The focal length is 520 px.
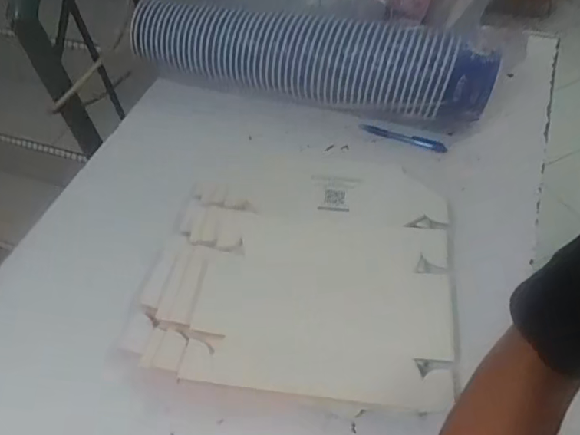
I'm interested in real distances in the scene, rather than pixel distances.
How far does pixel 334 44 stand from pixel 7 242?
1.294 m

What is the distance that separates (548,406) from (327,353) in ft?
0.770

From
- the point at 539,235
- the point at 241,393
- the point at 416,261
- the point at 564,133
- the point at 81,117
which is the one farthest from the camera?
the point at 81,117

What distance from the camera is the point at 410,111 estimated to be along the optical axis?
806mm

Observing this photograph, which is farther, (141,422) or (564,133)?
(564,133)

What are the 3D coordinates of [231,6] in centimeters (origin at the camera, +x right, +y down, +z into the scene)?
(-10.3, -37.2, 91.2)

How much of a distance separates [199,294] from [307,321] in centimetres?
13.2

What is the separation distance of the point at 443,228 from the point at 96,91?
2.141 feet

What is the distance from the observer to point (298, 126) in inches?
32.68

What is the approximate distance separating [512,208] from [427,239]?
158 millimetres

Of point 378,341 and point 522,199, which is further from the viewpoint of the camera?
point 522,199

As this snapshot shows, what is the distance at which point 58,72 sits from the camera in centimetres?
84.2

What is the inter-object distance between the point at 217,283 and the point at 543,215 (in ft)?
1.503

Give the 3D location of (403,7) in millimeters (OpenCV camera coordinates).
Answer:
(187, -346, 853)

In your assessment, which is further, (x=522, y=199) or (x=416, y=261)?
(x=522, y=199)

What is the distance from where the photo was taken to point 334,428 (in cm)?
55.5

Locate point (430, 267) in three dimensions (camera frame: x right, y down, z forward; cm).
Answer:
(17.1, 6.1, 63.9)

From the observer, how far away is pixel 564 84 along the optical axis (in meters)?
0.849

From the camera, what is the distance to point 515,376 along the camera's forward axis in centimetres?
43.9

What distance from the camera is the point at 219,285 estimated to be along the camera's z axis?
633 millimetres

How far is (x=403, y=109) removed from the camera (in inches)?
31.83

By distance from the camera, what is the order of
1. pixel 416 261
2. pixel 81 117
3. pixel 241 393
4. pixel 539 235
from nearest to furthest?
pixel 241 393 → pixel 416 261 → pixel 539 235 → pixel 81 117

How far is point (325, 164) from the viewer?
2.543 ft
